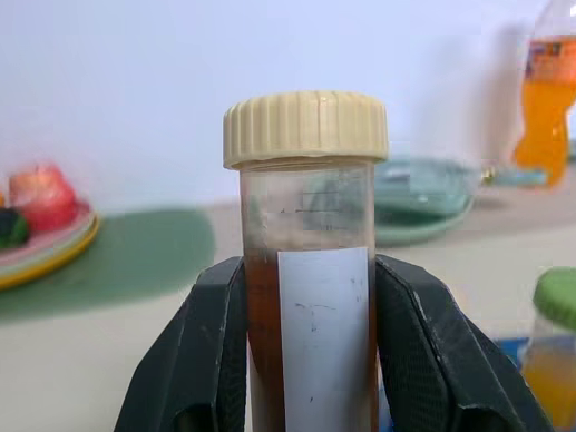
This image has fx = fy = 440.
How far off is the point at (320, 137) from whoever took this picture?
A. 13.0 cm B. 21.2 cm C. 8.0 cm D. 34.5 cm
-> C
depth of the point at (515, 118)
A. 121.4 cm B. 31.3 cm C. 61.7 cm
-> C
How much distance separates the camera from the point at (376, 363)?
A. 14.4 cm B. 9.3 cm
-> B
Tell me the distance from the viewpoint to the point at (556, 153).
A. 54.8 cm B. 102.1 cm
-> A
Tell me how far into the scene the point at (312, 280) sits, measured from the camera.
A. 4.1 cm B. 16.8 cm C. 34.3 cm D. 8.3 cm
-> D
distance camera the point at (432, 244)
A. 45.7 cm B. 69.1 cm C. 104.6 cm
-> A
